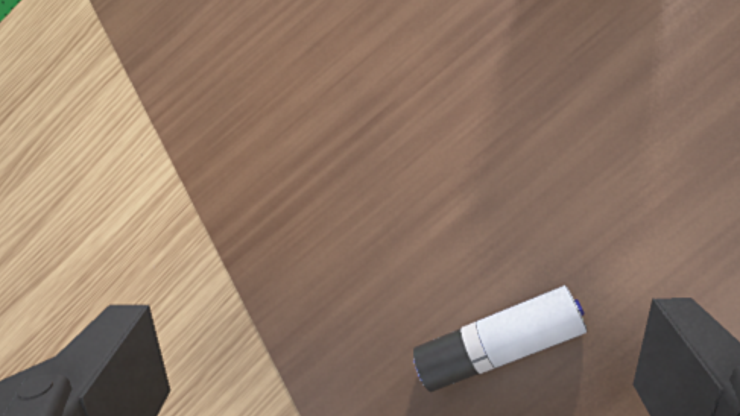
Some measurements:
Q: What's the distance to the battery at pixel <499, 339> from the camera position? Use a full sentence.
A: The camera is separated from the battery at pixel <499, 339> by 149mm.
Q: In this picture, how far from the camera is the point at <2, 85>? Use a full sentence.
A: From the viewpoint of this photo, the point at <2, 85> is 321mm away.
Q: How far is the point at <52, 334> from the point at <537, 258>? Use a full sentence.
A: A straight line from the point at <52, 334> to the point at <537, 258> would be 208mm long.
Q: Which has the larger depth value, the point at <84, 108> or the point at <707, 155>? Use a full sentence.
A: Ranking the point at <84, 108> and the point at <707, 155> by depth, the farther comes out as the point at <84, 108>.
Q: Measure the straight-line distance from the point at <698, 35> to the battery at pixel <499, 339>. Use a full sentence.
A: As the crow flies, the point at <698, 35> to the battery at pixel <499, 339> is 121mm.
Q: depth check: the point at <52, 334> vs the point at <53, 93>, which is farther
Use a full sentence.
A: Comparing the point at <52, 334> with the point at <53, 93>, the object at greater depth is the point at <53, 93>.
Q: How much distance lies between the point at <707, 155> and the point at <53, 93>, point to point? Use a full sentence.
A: Measured in 3D, the distance from the point at <707, 155> to the point at <53, 93> is 313mm.
